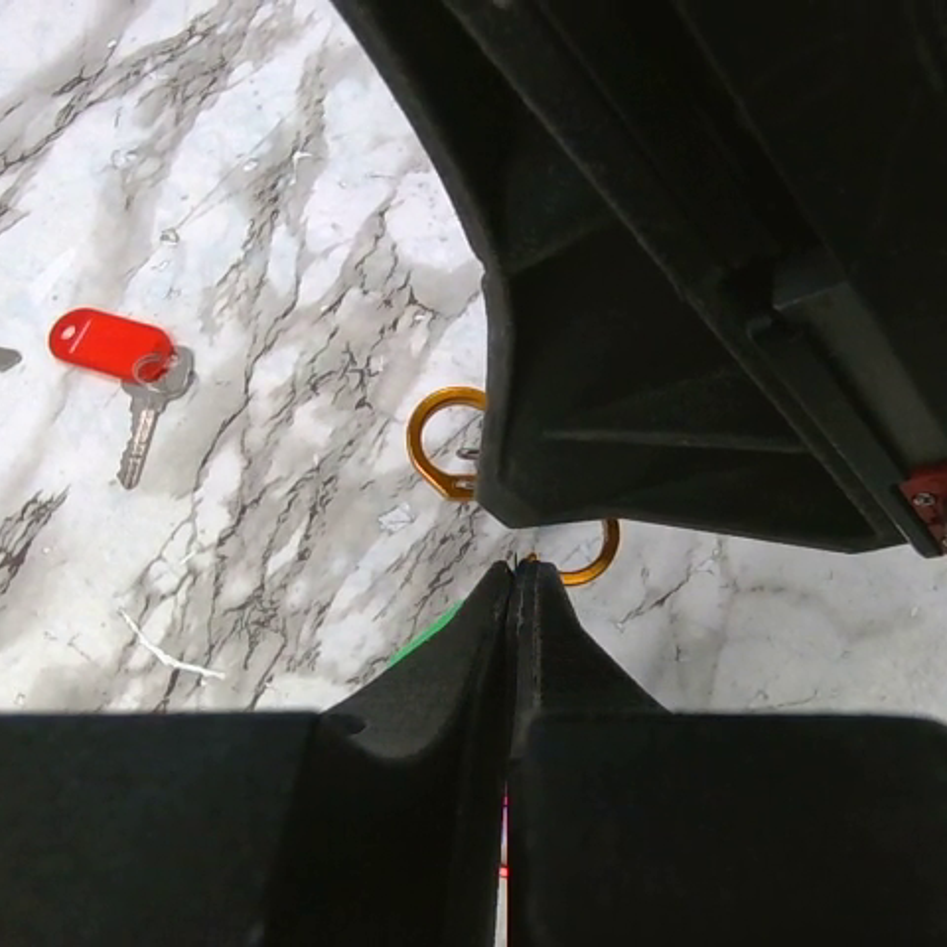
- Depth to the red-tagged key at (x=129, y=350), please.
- I'd say 27.2 cm.
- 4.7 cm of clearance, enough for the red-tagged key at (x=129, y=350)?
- Yes.
